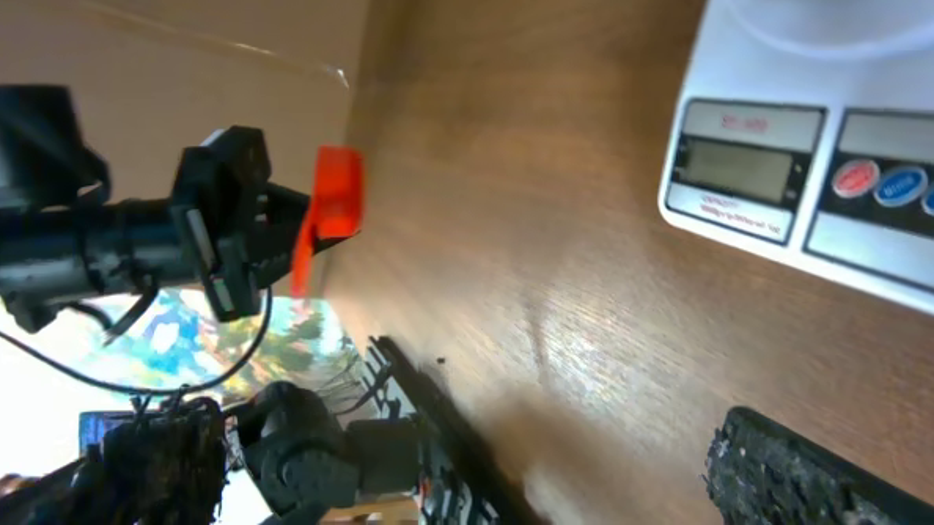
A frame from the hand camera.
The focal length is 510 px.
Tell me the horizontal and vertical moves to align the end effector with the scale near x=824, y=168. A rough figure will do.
right 13cm, up 2cm
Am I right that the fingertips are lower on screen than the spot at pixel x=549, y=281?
yes
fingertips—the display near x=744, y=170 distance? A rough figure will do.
19cm
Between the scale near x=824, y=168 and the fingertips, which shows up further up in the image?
the scale near x=824, y=168
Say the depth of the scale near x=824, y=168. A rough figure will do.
19cm
